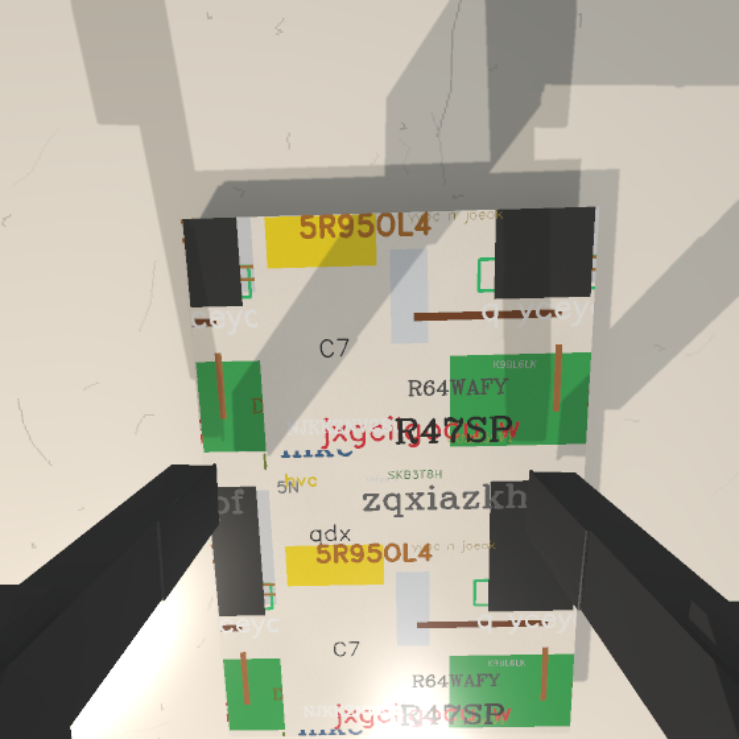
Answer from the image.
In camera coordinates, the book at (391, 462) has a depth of 12.7 centimeters.
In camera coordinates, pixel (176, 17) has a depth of 11.8 centimeters.
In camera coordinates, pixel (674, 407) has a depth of 13.4 centimeters.
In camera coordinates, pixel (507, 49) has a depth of 11.9 centimeters.
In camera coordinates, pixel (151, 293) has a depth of 13.0 centimeters.
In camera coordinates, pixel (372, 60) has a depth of 11.9 centimeters.
